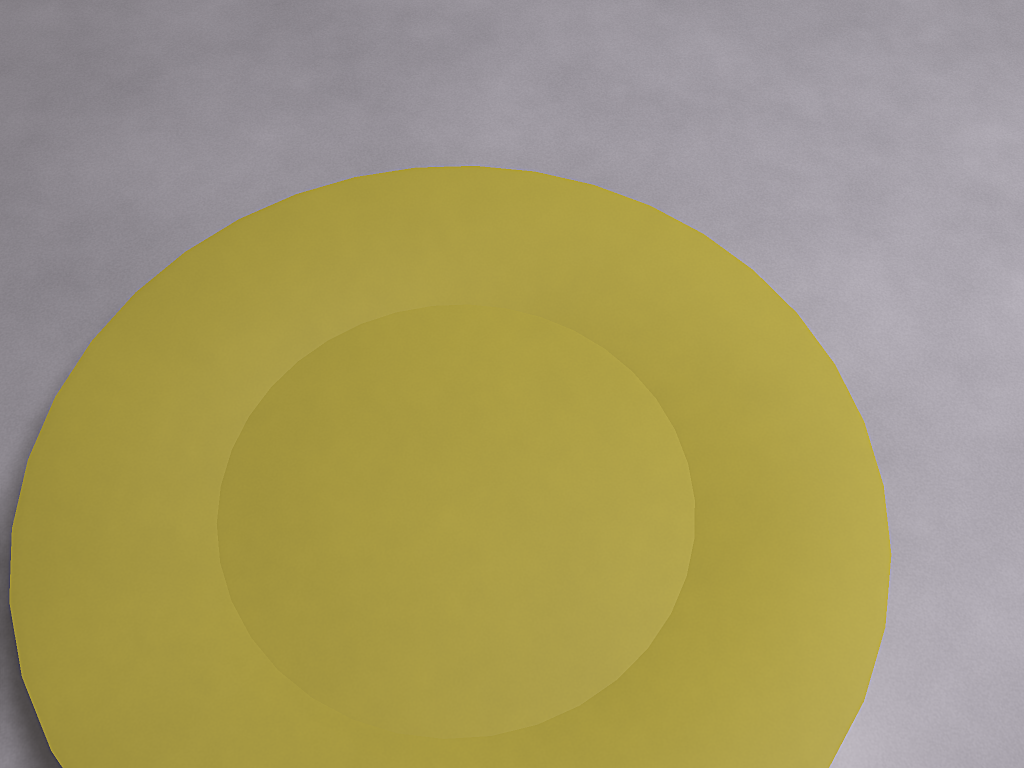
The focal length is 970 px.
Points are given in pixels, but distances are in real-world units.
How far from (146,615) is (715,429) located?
169 mm

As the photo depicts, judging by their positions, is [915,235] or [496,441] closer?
[496,441]

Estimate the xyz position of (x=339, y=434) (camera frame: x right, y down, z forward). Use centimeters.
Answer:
(-5.2, 1.5, 29.5)

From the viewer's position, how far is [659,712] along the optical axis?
247 mm

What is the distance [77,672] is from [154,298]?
4.63 inches

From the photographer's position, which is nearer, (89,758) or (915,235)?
(89,758)

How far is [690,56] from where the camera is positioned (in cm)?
40.0

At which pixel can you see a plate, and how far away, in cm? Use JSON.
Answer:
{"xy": [451, 498], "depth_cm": 28.4}

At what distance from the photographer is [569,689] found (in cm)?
25.5

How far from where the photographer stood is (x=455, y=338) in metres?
0.32

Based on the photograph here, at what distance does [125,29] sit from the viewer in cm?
40.1

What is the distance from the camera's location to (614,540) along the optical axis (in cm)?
27.8

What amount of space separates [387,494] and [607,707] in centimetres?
8.6

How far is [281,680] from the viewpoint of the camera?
25.4 centimetres

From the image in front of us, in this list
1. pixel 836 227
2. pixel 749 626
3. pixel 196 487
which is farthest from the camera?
pixel 836 227

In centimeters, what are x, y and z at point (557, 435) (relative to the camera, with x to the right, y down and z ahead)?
(1.4, 1.6, 29.6)

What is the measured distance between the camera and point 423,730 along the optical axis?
24.8 cm

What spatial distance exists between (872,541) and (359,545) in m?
0.14
